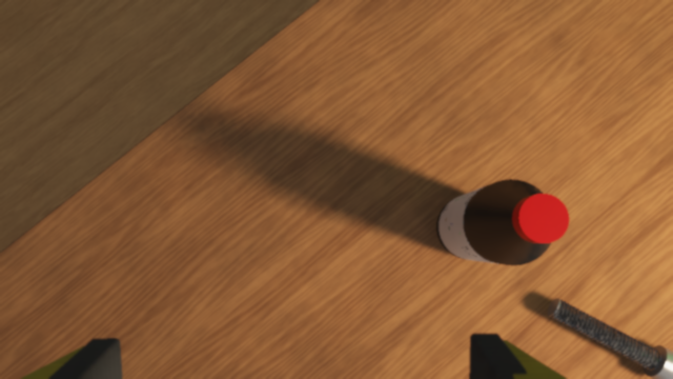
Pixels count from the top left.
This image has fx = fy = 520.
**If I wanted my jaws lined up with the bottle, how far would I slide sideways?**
My estimate is 11.9 cm to the right.

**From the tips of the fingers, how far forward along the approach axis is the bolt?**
Roughly 33.4 cm.

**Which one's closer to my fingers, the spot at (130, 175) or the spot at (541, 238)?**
The spot at (541, 238).

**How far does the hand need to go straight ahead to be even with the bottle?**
21.9 cm forward.

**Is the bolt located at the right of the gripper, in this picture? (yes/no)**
yes

